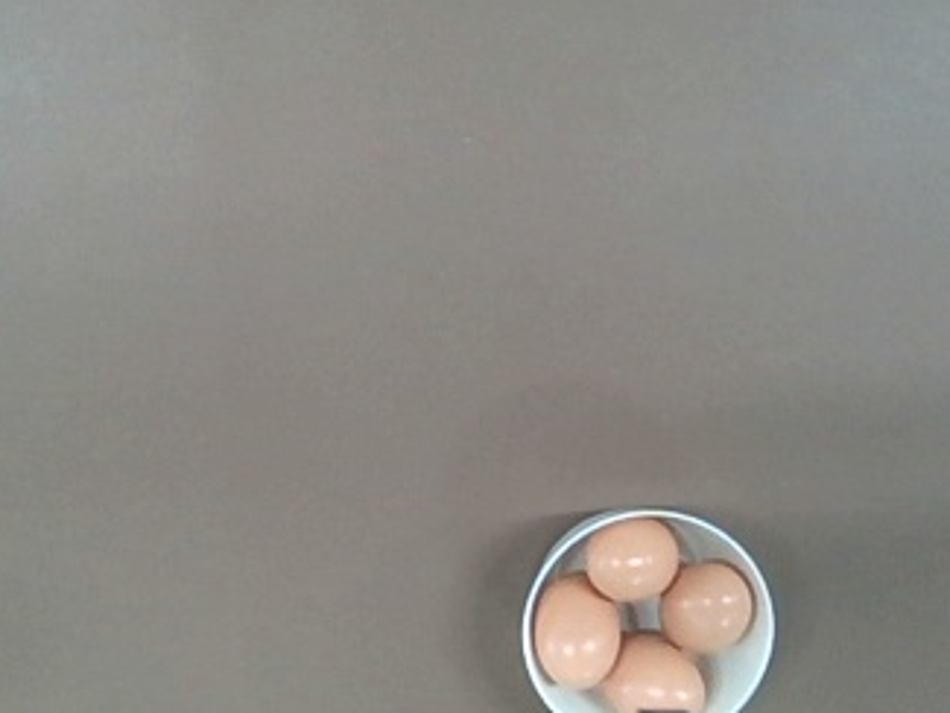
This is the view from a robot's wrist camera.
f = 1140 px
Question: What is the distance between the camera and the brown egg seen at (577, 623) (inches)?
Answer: The brown egg seen at (577, 623) sits about 21in away.

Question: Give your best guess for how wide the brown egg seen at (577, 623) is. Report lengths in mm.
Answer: Best guess: 43mm.

